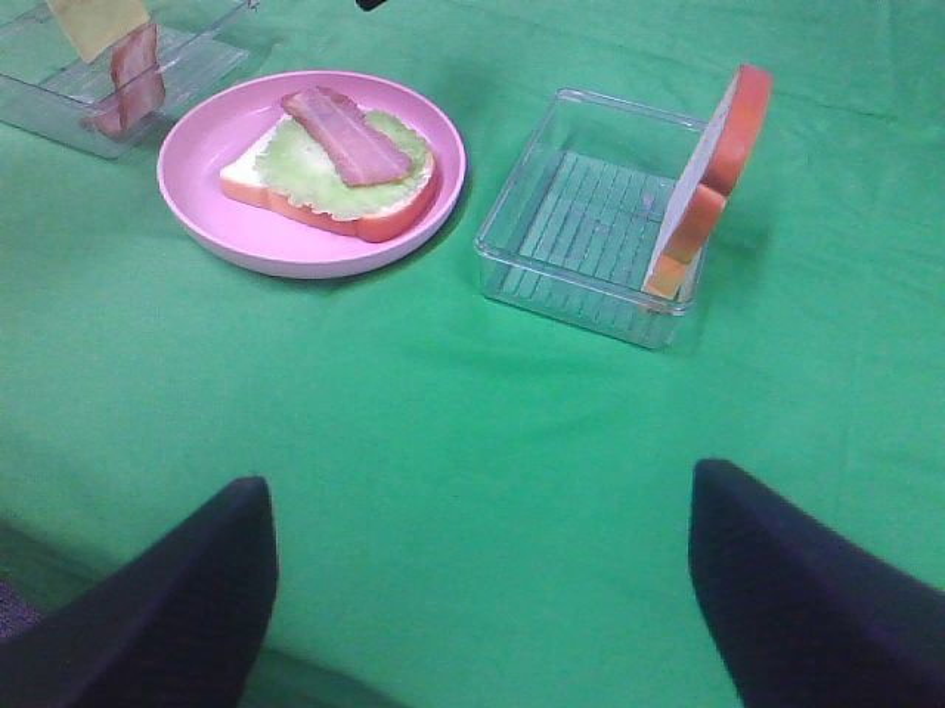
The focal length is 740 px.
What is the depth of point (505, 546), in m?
0.36
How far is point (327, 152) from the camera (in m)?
0.50
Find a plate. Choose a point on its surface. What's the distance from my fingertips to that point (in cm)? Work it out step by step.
Where the fingertips would meet: pixel (473, 519), depth ≈ 12.0 cm
Plate: pixel (257, 239), depth ≈ 48.9 cm
Ahead = object depth - fingertip depth = 48.9 - 12.0 = 36.9 cm
Right of the fingertips ≈ -14.2 cm
Down from the fingertips ≈ -8.9 cm
Total distance = √(ahead² + right² + down²) = √(36.9² + (-14.2)² + (-8.9)²) = 40.5 cm
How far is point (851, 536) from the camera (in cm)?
37.7
